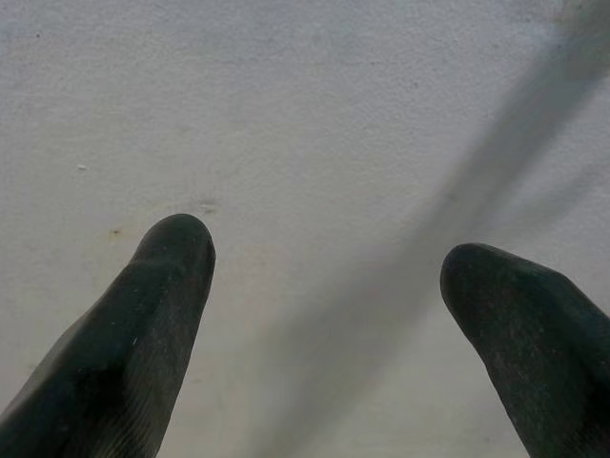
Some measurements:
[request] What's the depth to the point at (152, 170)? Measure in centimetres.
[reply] 25.3 cm
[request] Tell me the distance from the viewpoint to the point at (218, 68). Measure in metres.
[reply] 0.213 m
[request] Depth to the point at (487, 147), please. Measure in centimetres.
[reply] 24.9 cm
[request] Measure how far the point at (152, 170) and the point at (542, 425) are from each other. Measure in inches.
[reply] 9.6 in
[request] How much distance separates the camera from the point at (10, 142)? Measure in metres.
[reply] 0.236 m
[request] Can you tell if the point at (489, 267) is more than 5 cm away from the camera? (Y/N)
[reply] Y
